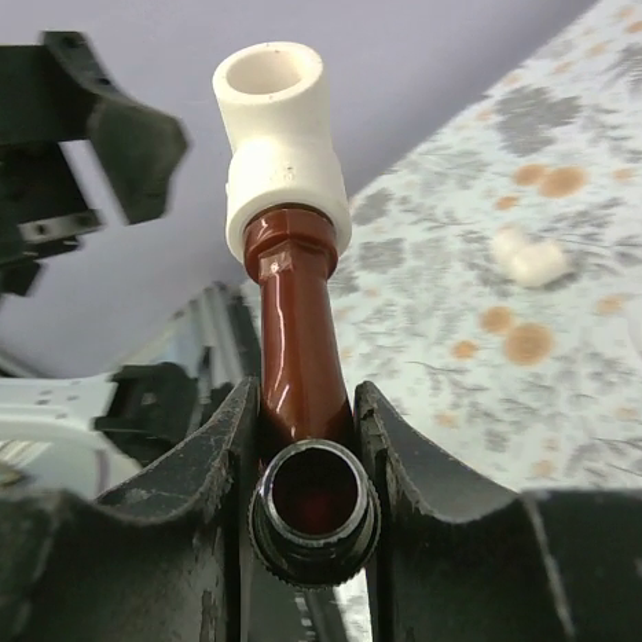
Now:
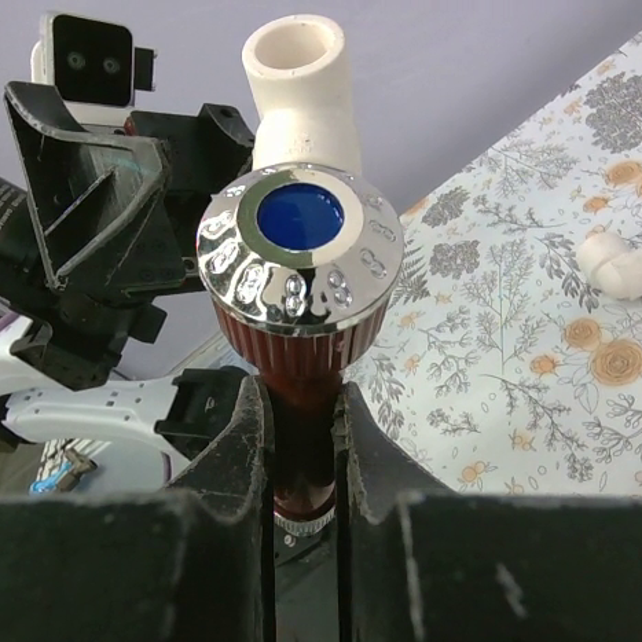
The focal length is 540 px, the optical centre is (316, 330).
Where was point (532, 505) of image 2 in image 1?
on the gripper
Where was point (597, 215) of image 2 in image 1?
[506, 212]
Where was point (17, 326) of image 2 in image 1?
out of view
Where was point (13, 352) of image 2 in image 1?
moved
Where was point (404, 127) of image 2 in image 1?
[331, 131]
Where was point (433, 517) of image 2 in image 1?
on the gripper
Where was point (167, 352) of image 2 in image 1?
[99, 356]
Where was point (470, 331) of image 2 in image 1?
[397, 322]
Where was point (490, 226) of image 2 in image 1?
[412, 224]
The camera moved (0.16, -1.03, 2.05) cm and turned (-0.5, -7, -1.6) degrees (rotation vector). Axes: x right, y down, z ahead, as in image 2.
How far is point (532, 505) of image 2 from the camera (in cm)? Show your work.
Match in image 1: it moves with the camera, so can't triangulate
Depth by eye ≈ 3.4 cm
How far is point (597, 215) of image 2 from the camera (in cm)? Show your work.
Match in image 1: (506, 212)
Lens distortion: small
With the camera's turn undone = (506, 212) rotated by (0.5, 7, 1.6) degrees = (588, 207)
Shift in x = 588 − 597 = -9 px, too small to triangulate
Depth by eye ≈ 48.6 cm
